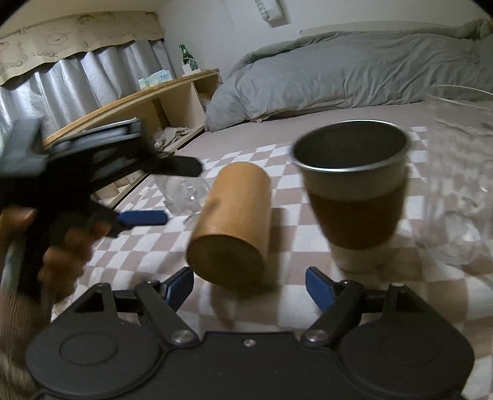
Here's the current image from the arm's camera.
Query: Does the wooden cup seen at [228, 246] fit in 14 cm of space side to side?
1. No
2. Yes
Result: 2. Yes
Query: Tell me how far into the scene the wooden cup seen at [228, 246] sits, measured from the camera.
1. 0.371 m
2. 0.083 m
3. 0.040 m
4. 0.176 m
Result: 4. 0.176 m
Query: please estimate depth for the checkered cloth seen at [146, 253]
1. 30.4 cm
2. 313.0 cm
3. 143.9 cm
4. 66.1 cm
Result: 1. 30.4 cm
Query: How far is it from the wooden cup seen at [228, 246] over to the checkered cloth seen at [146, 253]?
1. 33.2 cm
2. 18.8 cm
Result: 2. 18.8 cm
